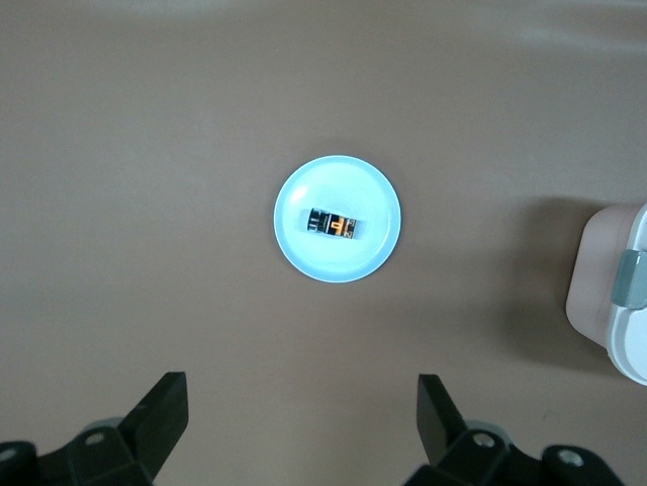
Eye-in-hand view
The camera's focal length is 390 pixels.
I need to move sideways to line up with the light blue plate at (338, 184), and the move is 26 millimetres right.
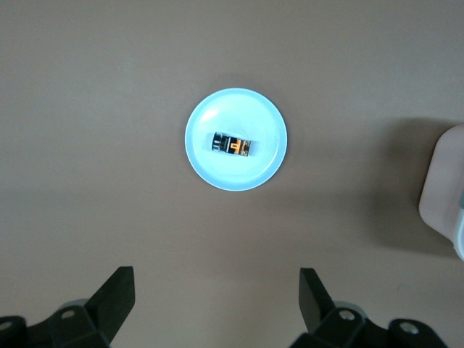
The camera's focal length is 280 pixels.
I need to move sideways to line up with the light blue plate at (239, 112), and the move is 19 millimetres right.
